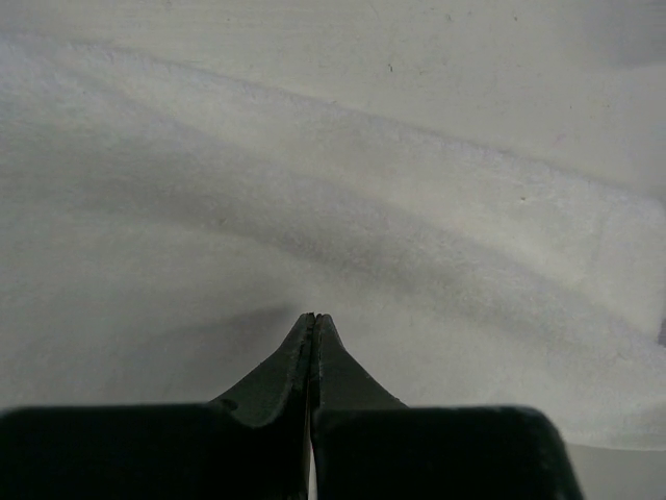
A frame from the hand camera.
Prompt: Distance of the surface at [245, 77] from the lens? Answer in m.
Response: It's about 0.152m away.

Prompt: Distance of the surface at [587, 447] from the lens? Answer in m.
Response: It's about 0.266m away.

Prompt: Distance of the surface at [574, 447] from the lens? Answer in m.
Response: It's about 0.264m away.

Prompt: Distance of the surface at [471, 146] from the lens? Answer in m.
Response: It's about 0.204m away.

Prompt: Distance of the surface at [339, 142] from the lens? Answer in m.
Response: It's about 0.173m away.

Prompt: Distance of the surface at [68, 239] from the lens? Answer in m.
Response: It's about 0.136m away.

